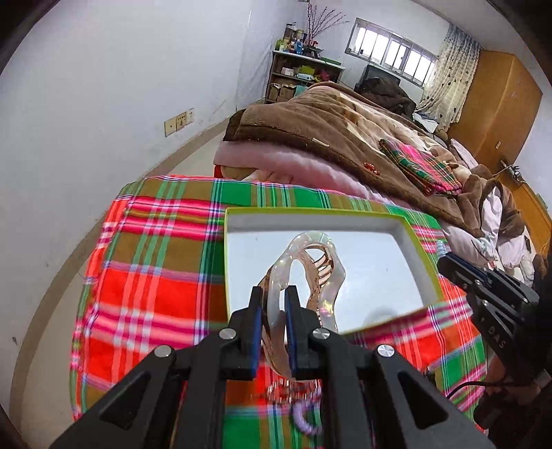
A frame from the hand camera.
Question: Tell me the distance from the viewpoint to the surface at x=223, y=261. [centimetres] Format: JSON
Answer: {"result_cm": 23.3}

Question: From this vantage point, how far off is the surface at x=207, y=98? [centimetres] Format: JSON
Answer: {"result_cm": 108.7}

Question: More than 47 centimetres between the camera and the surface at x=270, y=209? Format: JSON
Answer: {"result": false}

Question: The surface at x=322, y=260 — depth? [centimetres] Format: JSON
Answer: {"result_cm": 12.7}

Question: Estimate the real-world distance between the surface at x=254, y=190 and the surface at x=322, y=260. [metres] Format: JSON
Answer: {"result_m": 0.209}

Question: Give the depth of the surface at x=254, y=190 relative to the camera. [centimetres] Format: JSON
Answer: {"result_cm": 30.9}

